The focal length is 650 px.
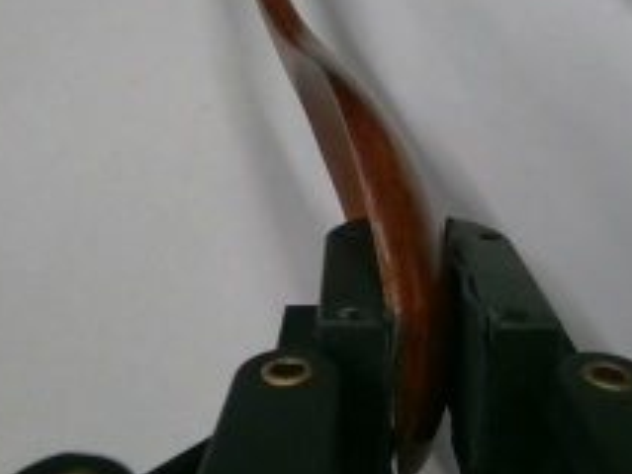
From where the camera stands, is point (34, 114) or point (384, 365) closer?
point (384, 365)

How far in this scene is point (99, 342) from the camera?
13.7 cm

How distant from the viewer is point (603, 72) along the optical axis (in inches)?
5.51

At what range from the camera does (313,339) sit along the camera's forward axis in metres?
0.080

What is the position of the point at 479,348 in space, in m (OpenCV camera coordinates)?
(0.019, 0.013, 0.074)

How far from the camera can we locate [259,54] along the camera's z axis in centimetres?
16.2

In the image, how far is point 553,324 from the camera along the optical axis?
2.78 inches

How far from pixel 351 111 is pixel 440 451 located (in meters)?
0.057

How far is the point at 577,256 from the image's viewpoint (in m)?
0.124

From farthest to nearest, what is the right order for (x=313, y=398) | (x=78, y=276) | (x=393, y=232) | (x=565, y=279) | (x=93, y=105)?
(x=93, y=105)
(x=78, y=276)
(x=565, y=279)
(x=393, y=232)
(x=313, y=398)

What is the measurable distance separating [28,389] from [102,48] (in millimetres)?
90

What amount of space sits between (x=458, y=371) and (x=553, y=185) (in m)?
0.065

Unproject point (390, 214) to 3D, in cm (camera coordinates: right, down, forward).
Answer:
(1.0, -0.3, 8.7)

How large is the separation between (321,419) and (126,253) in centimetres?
9.3

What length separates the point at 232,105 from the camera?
0.156 metres

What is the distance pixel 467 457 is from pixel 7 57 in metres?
0.163

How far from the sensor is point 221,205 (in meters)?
0.145

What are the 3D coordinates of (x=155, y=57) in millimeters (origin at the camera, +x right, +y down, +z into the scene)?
(-41, -47, 168)

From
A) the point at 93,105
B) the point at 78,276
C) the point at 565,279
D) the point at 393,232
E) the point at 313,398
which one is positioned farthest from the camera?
the point at 93,105

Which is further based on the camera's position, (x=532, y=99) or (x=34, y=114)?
(x=34, y=114)

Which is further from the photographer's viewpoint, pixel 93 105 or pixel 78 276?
pixel 93 105

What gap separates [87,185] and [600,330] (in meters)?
0.117

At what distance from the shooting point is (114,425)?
0.421ft
